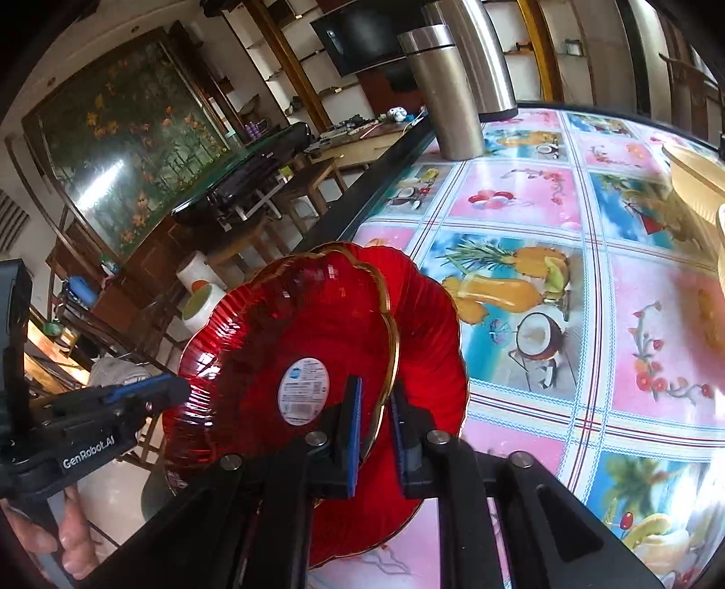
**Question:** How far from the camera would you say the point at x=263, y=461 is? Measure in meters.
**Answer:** 0.070 m

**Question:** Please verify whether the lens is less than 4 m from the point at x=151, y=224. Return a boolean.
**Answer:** true

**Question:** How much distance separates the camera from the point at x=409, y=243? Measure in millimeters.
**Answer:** 237 mm

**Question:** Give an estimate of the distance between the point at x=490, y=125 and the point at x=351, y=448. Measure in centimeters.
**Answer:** 50.7 cm

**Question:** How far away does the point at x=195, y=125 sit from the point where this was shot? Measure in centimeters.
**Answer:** 206.6 cm

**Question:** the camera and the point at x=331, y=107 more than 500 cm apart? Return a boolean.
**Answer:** false

